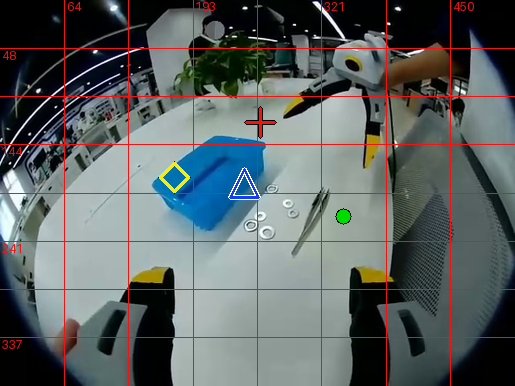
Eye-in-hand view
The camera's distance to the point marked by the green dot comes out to twenty-two centimetres.
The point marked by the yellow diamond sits twenty-seven centimetres from the camera.
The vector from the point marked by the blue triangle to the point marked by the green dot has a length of sixteen centimetres.
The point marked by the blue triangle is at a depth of twenty-six centimetres.
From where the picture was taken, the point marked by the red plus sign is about fifty centimetres away.
